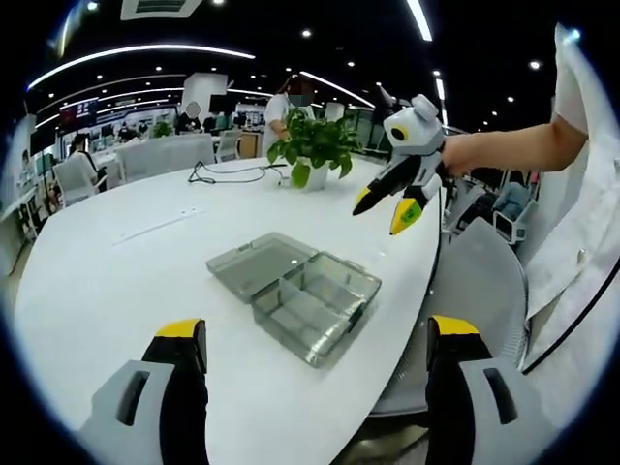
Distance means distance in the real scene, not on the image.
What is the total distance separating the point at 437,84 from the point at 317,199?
182.38 inches

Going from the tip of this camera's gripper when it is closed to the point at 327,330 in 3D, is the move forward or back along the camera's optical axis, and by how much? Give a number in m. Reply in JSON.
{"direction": "forward", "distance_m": 0.142}

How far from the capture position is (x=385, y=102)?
1743mm

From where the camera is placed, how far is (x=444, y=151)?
238 millimetres

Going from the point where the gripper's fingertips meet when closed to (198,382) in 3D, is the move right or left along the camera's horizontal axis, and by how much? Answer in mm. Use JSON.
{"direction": "left", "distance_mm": 48}

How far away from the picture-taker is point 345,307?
11.77 inches

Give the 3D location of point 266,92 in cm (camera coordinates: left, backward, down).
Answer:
(130.2, -455.6, -383.8)

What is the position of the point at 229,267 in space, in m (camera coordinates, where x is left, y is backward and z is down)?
(0.136, -0.303, 0.057)

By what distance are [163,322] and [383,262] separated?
427 mm

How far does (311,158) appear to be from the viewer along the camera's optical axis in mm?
693

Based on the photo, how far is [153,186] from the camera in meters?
0.66

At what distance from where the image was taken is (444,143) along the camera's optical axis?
237 millimetres

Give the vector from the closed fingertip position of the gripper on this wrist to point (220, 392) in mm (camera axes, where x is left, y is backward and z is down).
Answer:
(106, -38, 118)

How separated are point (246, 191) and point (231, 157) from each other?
8.103 feet

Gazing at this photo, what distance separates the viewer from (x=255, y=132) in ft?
14.35

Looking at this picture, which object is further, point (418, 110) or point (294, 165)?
point (294, 165)

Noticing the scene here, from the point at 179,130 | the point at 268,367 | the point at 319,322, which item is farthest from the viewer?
the point at 179,130

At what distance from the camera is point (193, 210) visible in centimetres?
51.4

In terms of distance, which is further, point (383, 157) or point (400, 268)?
point (383, 157)

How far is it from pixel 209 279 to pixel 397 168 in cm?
35.4

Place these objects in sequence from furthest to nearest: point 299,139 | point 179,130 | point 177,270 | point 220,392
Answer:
point 179,130 > point 299,139 > point 177,270 > point 220,392

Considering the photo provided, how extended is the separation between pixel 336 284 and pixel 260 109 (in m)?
5.79

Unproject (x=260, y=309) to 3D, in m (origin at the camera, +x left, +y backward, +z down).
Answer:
(0.064, -0.223, 0.091)

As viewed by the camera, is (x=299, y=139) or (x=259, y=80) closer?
(x=299, y=139)

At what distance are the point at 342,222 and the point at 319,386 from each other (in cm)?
44.1

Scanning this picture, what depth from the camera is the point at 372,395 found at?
0.17 m

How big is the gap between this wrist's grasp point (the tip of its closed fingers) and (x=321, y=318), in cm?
17.3
